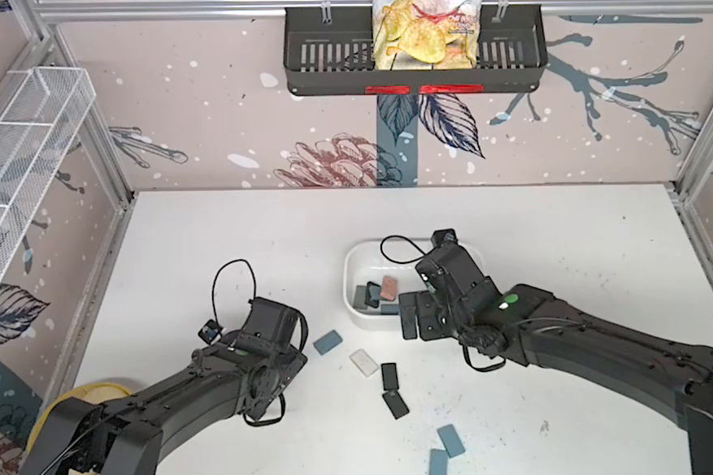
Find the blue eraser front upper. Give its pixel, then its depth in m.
(451, 441), 0.893 m
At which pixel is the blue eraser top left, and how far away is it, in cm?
(330, 339), 99.8 cm
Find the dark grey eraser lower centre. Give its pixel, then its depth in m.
(395, 404), 0.925 m
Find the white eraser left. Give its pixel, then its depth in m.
(362, 360), 0.976 m
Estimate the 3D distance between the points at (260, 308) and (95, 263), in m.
0.596
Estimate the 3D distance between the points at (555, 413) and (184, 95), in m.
0.862
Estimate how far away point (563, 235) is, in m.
1.161
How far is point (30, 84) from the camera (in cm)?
90.7
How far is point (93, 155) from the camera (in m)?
1.171
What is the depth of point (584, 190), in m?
1.260
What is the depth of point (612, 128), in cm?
119.5
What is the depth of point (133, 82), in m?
1.092
